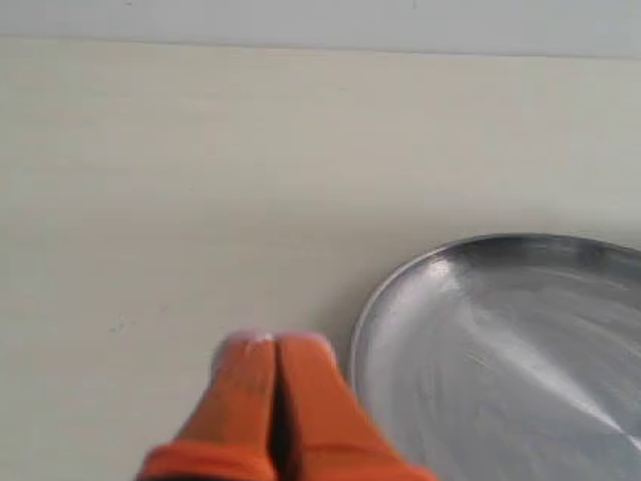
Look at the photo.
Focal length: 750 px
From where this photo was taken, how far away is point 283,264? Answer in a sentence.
It's 42.4 centimeters away.
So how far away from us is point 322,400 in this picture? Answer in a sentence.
I'd say 9.6 centimeters.
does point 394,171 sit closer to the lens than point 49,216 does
No
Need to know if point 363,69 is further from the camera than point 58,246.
Yes
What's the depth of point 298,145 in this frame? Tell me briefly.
About 53.4 centimeters.
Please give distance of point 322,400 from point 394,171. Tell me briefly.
roughly 43.2 centimeters
